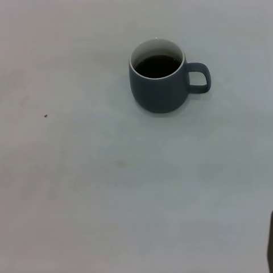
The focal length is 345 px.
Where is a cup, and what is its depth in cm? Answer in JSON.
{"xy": [159, 85], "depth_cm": 49.6}
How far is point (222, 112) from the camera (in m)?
0.565
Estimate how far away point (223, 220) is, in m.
0.481
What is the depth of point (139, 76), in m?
0.491
